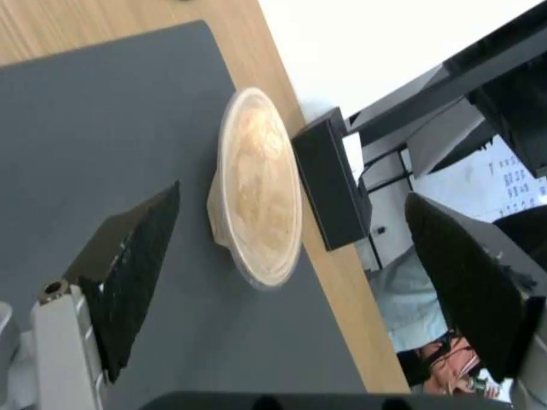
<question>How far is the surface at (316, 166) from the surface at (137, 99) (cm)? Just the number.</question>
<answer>36.8</answer>
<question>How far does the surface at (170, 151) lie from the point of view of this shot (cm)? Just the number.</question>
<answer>32.2</answer>
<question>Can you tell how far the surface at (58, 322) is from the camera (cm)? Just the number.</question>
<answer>6.7</answer>
